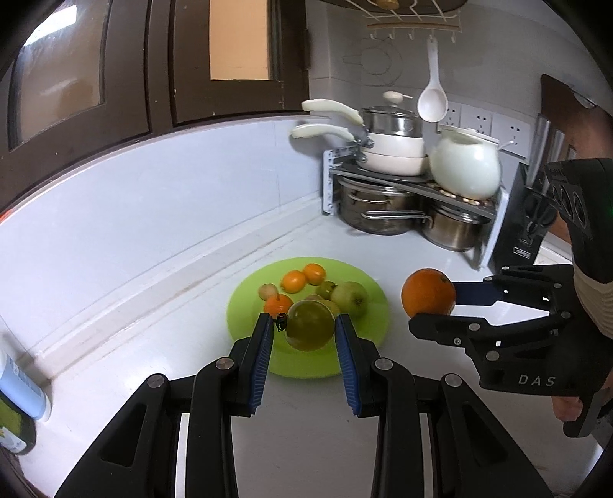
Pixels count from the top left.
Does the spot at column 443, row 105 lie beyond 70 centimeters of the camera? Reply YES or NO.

NO

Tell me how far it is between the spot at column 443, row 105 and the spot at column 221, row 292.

roughly 57.0 centimeters

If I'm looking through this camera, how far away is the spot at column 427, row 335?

13.1 centimeters or so.

